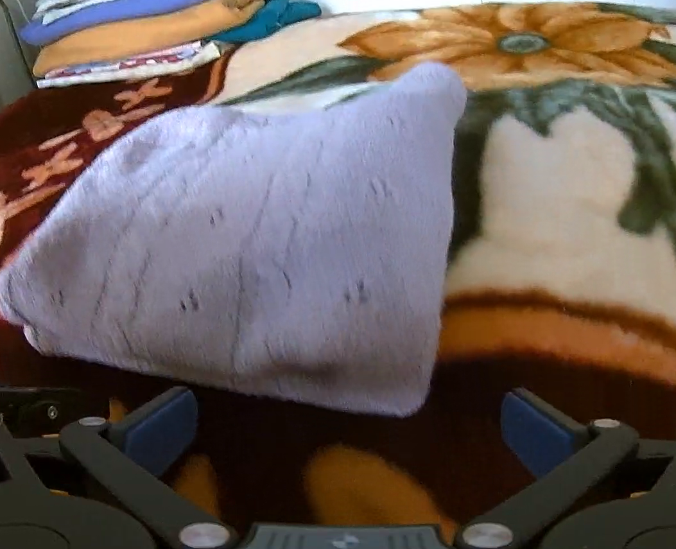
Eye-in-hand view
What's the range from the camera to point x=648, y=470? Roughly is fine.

7 centimeters

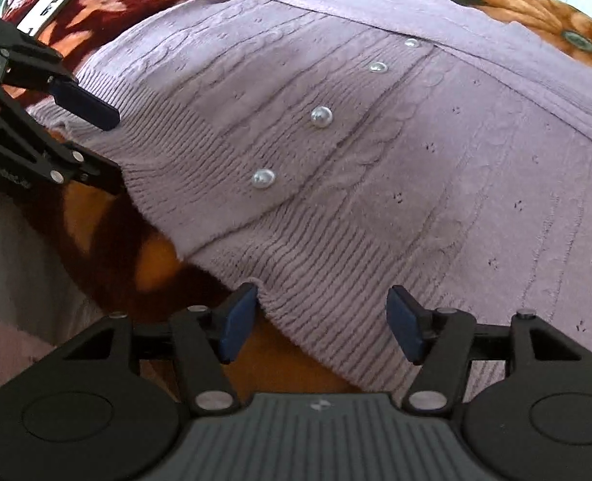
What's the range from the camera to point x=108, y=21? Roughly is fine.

31 centimeters

